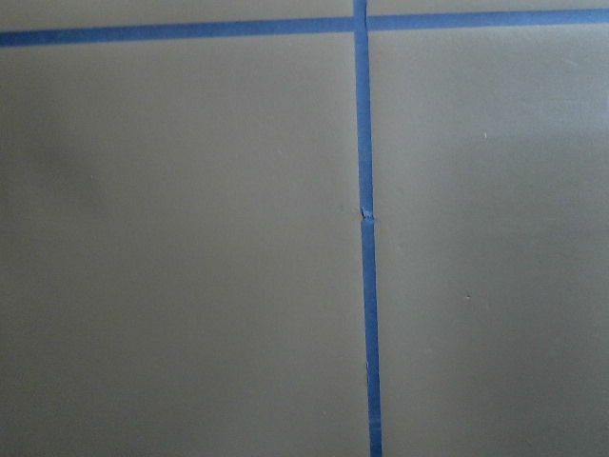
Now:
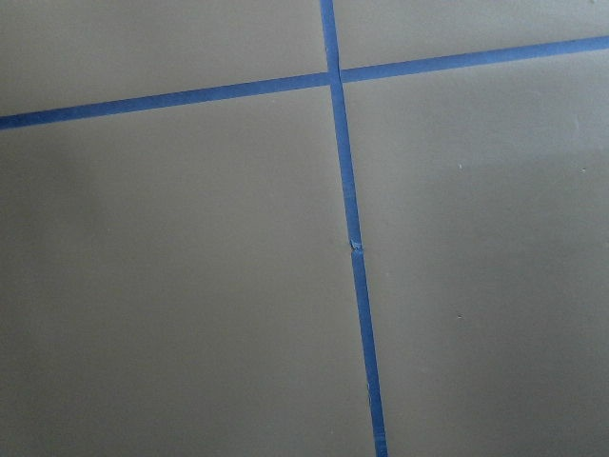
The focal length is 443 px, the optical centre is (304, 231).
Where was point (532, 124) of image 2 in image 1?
[564, 96]
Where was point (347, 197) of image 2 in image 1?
[362, 160]
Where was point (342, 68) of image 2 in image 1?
[369, 13]
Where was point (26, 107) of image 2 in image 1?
[1, 24]
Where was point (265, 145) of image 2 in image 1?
[276, 93]
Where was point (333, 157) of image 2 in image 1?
[350, 114]
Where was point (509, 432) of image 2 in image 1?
[508, 419]
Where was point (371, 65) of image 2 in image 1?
[401, 14]
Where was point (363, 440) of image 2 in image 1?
[357, 421]
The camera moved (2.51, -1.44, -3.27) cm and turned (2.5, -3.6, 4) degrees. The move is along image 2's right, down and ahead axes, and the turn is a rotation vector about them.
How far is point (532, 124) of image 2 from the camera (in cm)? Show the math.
Same point in image 1: (564, 96)
Lens distortion: small
With the camera's turn undone = (564, 96) rotated by (-2.5, 3.6, -4) degrees = (589, 93)
Disparity in x = 589 − 532 = 57 px
Pixels from centre = 589 − 304 = 285 px
Depth = (focal length × move right − pixels from centre × move ahead) ÷ disparity = (443 × 2.51 − 285 × (-3.27)) ÷ 57 = (1111.93 − (-931.95)) ÷ 57 = 2043.88 ÷ 57 = 35.9 cm
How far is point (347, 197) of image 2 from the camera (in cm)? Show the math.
Same point in image 1: (362, 160)
Lens distortion: small
With the camera's turn undone = (362, 160) rotated by (-2.5, 3.6, -4) degrees = (386, 174)
Disparity in x = 386 − 347 = 39 px
Pixels from centre = 386 − 304 = 82 px
Depth = (focal length × move right − pixels from centre × move ahead) ÷ disparity = (443 × 2.51 − 82 × (-3.27)) ÷ 39 = (1111.93 − (-268.14)) ÷ 39 = 1380.07 ÷ 39 = 35.4 cm
